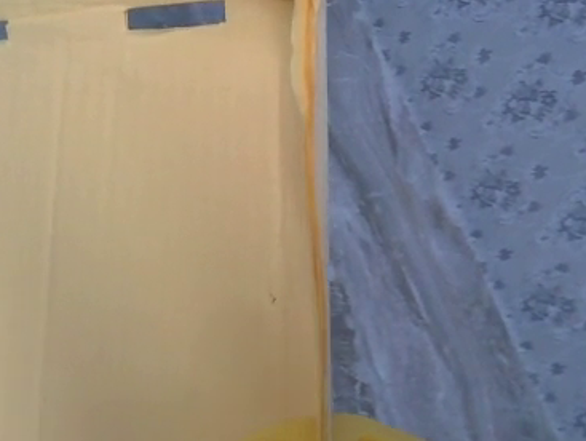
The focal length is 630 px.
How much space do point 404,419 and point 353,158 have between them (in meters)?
0.205

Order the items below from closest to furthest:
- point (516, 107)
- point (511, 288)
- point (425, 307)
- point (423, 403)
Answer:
point (423, 403) → point (425, 307) → point (516, 107) → point (511, 288)

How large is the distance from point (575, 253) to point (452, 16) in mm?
242

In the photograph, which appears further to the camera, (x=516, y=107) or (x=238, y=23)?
(x=516, y=107)

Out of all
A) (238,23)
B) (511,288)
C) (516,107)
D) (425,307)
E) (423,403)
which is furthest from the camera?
(511,288)

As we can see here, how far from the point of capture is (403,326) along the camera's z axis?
473 mm

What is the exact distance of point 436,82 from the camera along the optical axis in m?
0.594

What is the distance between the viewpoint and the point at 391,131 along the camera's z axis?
0.560 metres

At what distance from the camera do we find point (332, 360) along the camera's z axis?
415 mm

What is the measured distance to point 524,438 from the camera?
1.722ft

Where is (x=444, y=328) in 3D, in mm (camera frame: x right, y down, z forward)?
(124, 88, 507)

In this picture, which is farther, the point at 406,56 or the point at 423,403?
the point at 406,56

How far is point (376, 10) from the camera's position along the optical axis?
61.9cm

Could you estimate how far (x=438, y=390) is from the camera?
47.4cm

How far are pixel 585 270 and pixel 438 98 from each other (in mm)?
208

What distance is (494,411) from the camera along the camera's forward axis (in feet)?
1.677

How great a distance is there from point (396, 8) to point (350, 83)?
11.8cm

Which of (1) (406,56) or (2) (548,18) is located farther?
(1) (406,56)

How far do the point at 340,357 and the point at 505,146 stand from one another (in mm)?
267

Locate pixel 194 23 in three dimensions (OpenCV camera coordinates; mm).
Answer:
(-17, -34, 107)

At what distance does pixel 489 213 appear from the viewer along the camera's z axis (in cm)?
58.5

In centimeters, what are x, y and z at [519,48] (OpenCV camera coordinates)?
(19.8, -15.0, 53.5)

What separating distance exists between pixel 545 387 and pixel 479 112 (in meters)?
0.267
